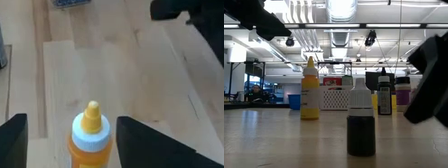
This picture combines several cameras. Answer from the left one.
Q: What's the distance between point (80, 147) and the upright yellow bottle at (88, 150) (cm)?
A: about 0.6 cm
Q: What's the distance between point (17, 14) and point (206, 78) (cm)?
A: about 28.5 cm
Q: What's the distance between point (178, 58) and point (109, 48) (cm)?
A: about 9.1 cm
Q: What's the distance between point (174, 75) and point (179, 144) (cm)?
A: about 30.8 cm
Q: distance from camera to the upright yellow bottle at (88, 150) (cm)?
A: about 21.1 cm
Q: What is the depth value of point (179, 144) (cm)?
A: about 8.8 cm
